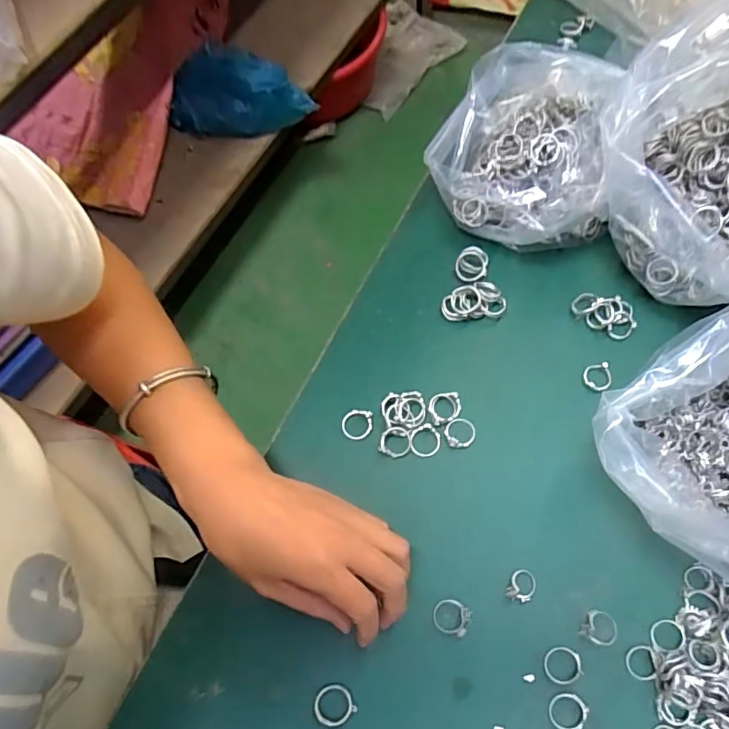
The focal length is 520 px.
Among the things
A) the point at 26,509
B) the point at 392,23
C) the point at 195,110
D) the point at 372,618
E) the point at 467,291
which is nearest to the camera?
the point at 26,509

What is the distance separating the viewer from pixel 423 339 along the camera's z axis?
394 mm

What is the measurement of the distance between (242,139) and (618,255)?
37.95 inches

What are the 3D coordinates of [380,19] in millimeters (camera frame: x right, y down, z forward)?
(46, -695, 1198)

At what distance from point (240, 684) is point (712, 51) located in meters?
0.466

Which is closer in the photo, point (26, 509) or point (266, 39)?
point (26, 509)

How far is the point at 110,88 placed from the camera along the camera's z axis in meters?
1.194

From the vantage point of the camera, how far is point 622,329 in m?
0.381

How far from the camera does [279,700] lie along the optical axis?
290mm

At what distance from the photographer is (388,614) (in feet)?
0.937

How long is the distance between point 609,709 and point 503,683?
0.065m

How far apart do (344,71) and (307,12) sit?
126 mm

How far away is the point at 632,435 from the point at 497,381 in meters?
0.107

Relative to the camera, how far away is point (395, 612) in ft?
0.937

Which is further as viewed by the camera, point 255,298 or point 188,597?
point 255,298

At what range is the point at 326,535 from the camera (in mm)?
269

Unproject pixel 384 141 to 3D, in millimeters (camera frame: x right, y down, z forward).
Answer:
(64, -566, 1467)

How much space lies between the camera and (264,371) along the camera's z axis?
121.5 centimetres

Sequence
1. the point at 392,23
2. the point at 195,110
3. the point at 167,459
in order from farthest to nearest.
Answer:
the point at 392,23 > the point at 195,110 > the point at 167,459

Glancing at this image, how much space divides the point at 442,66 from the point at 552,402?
136.5cm

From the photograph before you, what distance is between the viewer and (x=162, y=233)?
1.110 m

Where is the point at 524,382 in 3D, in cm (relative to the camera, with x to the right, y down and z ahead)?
(11.8, 1.5, 36.9)
